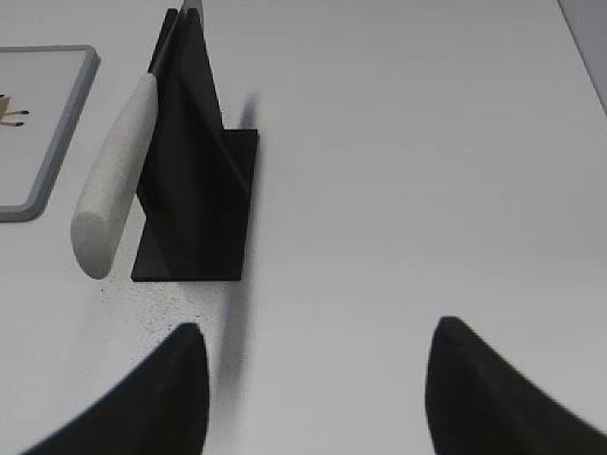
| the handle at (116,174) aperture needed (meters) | 0.023 |
